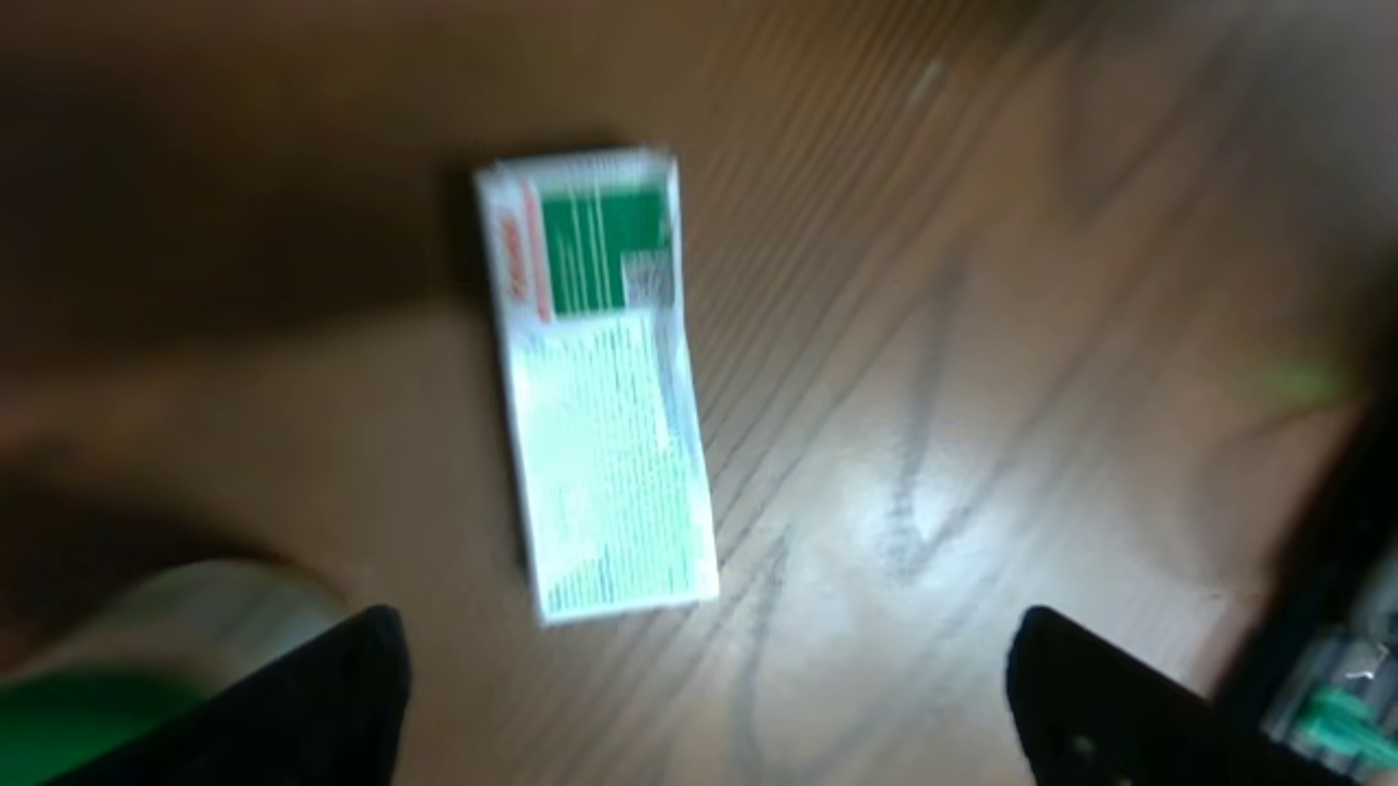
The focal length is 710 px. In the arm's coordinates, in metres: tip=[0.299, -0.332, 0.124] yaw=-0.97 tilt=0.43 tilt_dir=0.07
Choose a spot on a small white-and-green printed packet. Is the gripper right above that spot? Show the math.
Small white-and-green printed packet: at (601, 383)
Spot straight below the gripper: (617, 484)
Gap right in the picture ≈ -0.004 m
Gap up in the picture ≈ 0.028 m
Picture right, in the arm's axes = (cos(yaw), sin(yaw)) = (cos(-0.97), sin(-0.97)) = (0.565, -0.825)
Picture up, in the arm's axes = (-sin(yaw), cos(yaw)) = (0.825, 0.565)
Move = gap right · picture right + gap up · picture up = -0.004 · (0.565, -0.825) + 0.028 · (0.825, 0.565) = (0.021, 0.019) m
Target = tip + move = (0.299, -0.332) + (0.021, 0.019) = (0.320, -0.313) m
Length of the move = √(0.021² + 0.019²) = 0.028 m
Lined up (within 0.02 m)? 0.028 ≥ 0.02, so no
